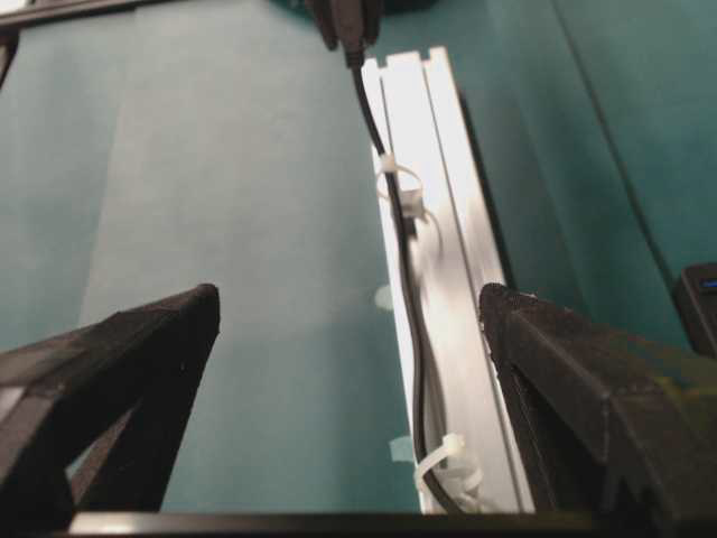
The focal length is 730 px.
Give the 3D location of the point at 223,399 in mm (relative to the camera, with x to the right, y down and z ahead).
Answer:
(-70, 65, 394)

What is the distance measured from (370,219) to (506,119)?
123mm

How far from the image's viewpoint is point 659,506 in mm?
78

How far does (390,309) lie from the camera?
1.356ft

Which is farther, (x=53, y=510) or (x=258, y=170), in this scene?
(x=258, y=170)

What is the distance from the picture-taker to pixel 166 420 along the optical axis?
0.128m

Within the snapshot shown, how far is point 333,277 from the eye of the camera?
43.4cm

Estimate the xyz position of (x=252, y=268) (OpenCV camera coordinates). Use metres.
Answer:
(-0.062, -0.007, 0.447)

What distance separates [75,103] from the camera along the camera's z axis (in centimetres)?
57.7

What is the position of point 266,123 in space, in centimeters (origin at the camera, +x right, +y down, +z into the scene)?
(-6.3, -11.3, 52.8)

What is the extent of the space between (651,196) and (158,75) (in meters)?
0.383

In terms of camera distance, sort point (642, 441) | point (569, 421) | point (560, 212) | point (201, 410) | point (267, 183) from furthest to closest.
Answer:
point (267, 183)
point (560, 212)
point (201, 410)
point (569, 421)
point (642, 441)

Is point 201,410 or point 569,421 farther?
point 201,410

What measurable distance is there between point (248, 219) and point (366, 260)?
0.089m

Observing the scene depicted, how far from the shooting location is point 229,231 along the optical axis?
46.9 centimetres

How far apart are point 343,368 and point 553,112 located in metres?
0.234

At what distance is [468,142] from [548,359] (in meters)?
0.373

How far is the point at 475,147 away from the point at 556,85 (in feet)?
0.265

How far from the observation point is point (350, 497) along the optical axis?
1.151 feet

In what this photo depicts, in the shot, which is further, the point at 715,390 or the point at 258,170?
the point at 258,170

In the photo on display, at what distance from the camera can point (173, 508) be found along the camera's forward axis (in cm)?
35.9

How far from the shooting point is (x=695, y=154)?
1.481 feet

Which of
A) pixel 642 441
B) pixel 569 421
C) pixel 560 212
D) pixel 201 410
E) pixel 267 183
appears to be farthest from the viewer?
pixel 267 183
